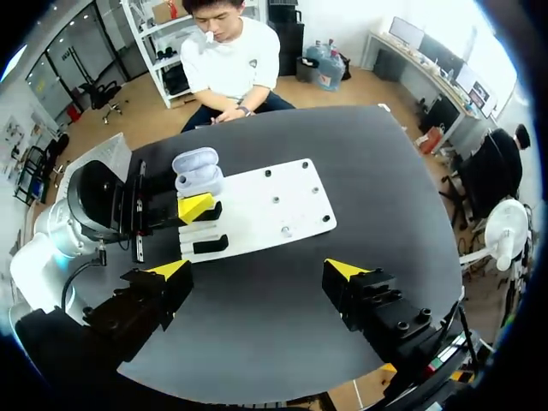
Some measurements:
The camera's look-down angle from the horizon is 68°.
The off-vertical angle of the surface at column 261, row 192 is 89°.
